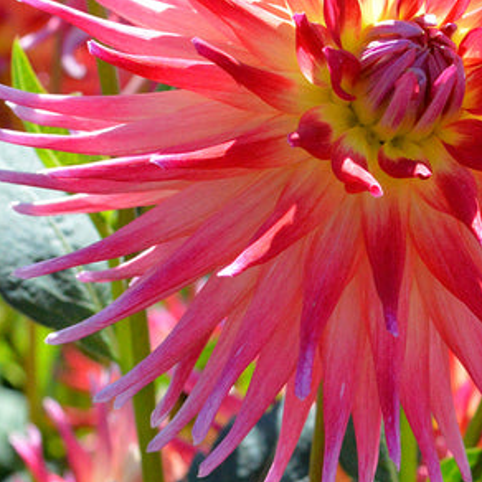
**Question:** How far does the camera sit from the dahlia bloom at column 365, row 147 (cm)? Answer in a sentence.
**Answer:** The depth of the dahlia bloom at column 365, row 147 is 39.8 centimetres.

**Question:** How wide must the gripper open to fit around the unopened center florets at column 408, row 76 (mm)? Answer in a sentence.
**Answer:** The breadth of the unopened center florets at column 408, row 76 is about 22 millimetres.

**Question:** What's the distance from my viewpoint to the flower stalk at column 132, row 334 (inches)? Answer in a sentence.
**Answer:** The flower stalk at column 132, row 334 lies at roughly 17.1 inches from the camera.

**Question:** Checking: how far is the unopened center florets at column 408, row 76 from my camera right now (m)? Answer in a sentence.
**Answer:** The range from the camera to the unopened center florets at column 408, row 76 is 0.387 metres.

